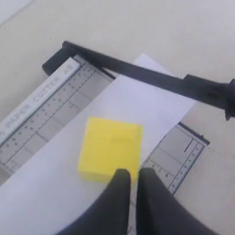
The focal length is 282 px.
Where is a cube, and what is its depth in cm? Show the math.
Location: (110, 148)
Edges: (106, 182), (116, 121)
Span in pixels = √((116 - 106)² + (182 - 121)²) = 62 px
Real span ≈ 7.0 cm
Distance = focal length × real span / span in pixels = 282 × 7.0 / 62 = 31.8 cm
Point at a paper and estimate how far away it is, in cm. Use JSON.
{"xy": [41, 201], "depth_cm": 31.3}
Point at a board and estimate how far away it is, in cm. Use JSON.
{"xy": [35, 112], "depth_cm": 35.0}
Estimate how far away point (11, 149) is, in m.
0.332
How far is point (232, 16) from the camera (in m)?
0.491
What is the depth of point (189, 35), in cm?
46.7
